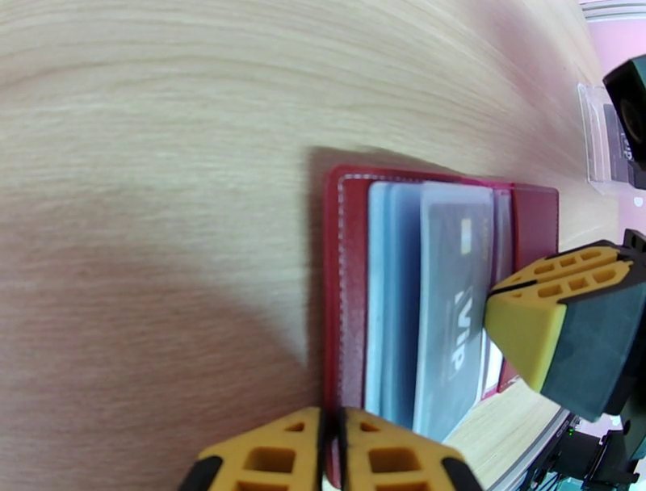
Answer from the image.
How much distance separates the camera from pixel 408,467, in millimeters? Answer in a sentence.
It's about 67 millimetres away.
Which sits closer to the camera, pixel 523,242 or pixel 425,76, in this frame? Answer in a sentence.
Pixel 425,76 is closer.
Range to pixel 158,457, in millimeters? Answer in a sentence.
The depth is 67 millimetres.
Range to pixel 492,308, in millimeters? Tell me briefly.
About 117 millimetres.
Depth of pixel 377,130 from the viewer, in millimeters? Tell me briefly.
Around 96 millimetres.
